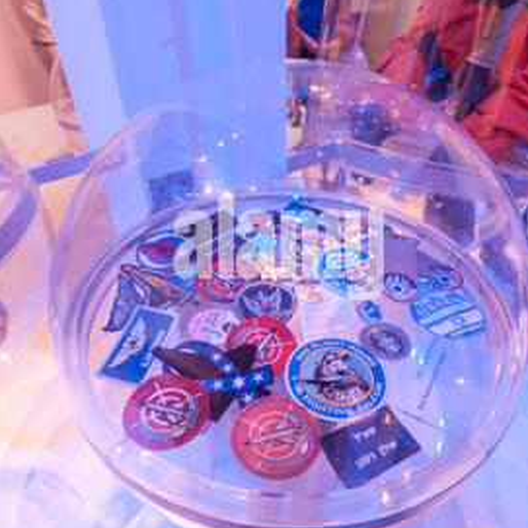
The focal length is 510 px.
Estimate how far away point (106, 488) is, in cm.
57.6
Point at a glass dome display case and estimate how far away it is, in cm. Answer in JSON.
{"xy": [293, 306], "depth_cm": 56.1}
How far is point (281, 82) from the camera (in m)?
0.62
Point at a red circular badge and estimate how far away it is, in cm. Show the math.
Position in the image: (166, 412)
Endpoints: (123, 429), (207, 392)
Size in pixels = √((207 - 123)² + (429 - 392)²) = 92 px
True size ≈ 8.1 cm
Depth = focal length · true size / size in pixels = 510 · 8.1 / 92 = 44.9 cm
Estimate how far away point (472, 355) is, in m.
0.51
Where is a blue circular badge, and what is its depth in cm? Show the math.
Position in the image: (336, 378)
Endpoints: (289, 367), (384, 392)
Size in pixels = √((384 - 289)² + (392 - 367)²) = 98 px
True size ≈ 9.4 cm
Depth = focal length · true size / size in pixels = 510 · 9.4 / 98 = 48.9 cm
